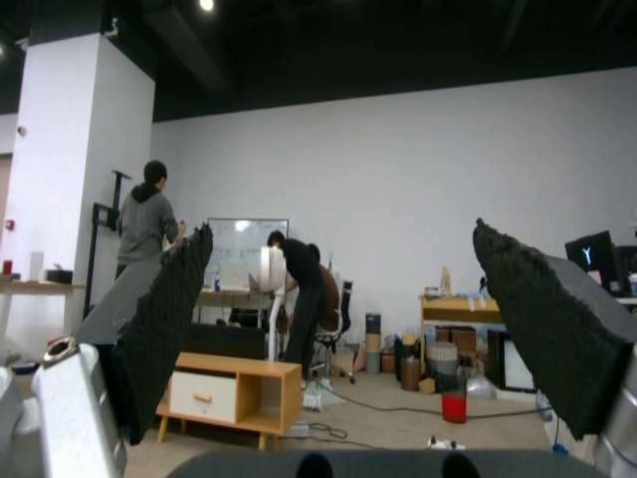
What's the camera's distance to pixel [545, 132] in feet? Approx. 13.5 ft.
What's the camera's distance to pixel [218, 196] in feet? Approx. 16.9 ft.
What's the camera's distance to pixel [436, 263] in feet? Approx. 13.8 ft.
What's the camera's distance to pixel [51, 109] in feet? Approx. 12.6 ft.
